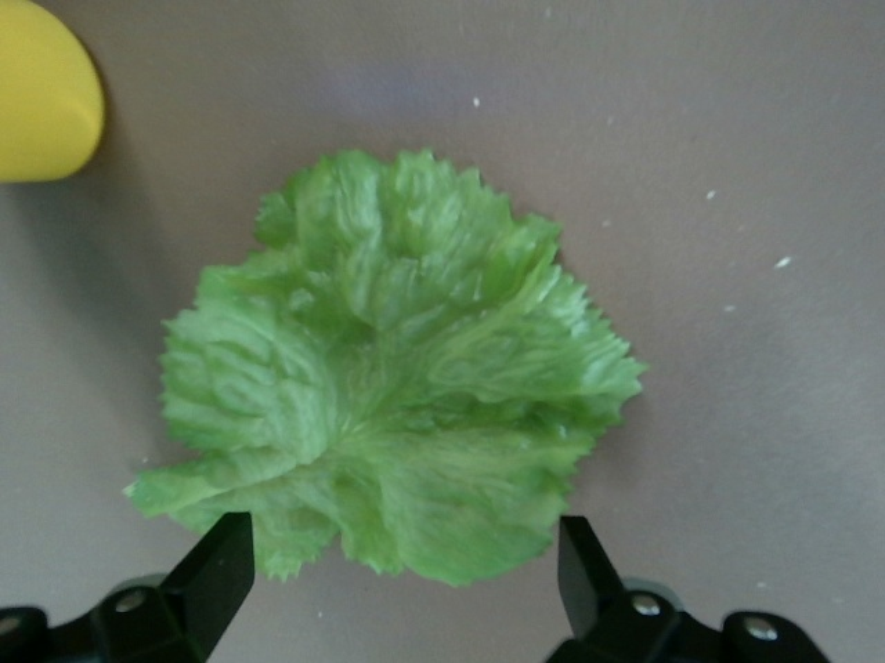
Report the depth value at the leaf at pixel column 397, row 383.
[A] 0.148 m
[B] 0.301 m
A
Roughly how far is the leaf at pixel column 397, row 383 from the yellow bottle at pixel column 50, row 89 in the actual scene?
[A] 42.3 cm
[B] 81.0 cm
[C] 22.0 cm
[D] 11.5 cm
D
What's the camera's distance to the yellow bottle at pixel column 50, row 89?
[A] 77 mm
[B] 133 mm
B
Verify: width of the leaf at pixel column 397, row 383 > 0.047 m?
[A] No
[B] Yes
B
